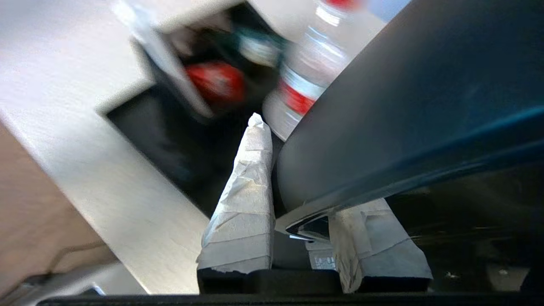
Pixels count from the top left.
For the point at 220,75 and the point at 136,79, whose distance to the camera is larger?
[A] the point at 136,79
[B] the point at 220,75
[A] the point at 136,79
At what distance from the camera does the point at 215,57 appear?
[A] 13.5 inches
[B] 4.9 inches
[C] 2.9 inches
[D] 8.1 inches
[A] 13.5 inches
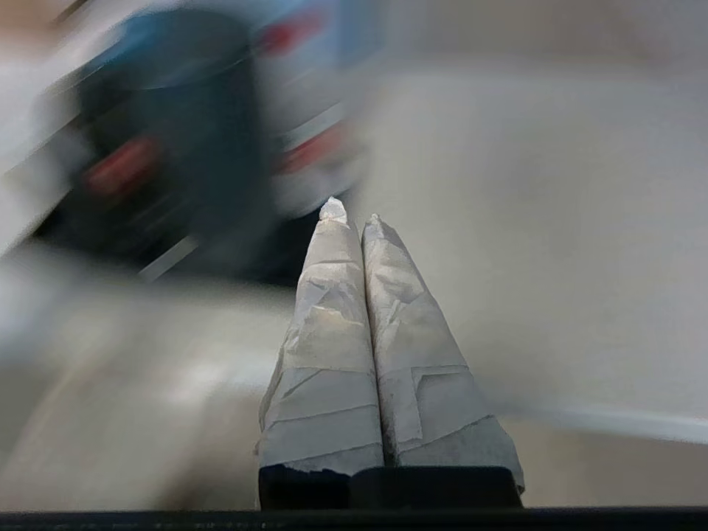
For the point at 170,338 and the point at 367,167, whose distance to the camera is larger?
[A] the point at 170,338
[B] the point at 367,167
[B] the point at 367,167
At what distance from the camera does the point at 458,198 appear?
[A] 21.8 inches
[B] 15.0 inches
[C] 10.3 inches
[A] 21.8 inches
